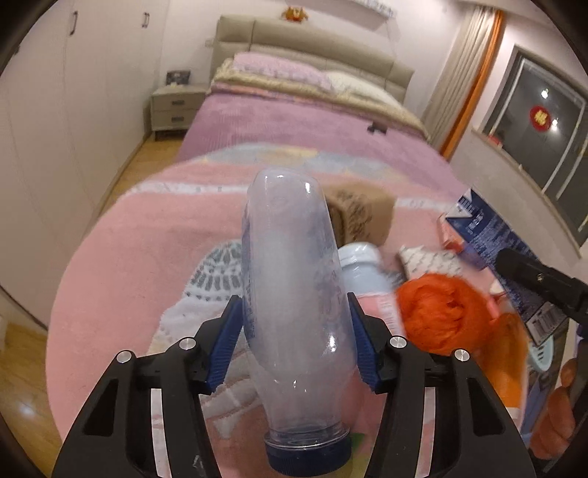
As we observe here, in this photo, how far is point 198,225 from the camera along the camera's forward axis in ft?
0.603

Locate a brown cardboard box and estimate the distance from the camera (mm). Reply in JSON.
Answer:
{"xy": [360, 213], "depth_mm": 179}

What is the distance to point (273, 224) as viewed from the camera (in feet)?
0.361

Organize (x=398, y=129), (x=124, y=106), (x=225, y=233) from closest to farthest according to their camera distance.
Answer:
1. (x=225, y=233)
2. (x=124, y=106)
3. (x=398, y=129)

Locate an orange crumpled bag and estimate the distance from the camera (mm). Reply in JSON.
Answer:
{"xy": [441, 316], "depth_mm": 123}

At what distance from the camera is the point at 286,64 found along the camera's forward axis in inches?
45.48

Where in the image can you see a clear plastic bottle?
(294, 279)

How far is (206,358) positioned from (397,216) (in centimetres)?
26.2

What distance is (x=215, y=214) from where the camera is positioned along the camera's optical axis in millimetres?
196

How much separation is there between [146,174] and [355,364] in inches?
63.92

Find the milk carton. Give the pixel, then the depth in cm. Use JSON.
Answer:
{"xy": [488, 235], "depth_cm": 21.6}

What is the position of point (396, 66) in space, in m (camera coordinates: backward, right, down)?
(-1.523, 0.992, -1.724)

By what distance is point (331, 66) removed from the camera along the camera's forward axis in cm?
148.8

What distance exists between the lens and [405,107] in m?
1.986

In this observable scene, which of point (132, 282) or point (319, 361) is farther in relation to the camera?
point (132, 282)

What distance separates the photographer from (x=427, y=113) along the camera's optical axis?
197.2cm

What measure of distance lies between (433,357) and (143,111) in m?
2.083

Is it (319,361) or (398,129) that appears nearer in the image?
(319,361)

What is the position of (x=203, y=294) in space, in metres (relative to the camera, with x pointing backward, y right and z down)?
(-0.152, -0.066, 0.037)

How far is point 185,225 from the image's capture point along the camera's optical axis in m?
0.181

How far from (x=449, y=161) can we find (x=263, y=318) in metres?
2.609
